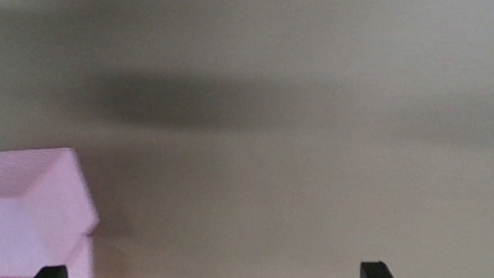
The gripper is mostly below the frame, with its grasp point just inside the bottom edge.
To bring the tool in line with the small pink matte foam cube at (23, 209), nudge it left.
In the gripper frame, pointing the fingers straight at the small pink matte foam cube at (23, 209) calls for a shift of 0.120 m left and 0.024 m down.
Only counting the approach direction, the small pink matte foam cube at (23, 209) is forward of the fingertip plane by 0.122 m.
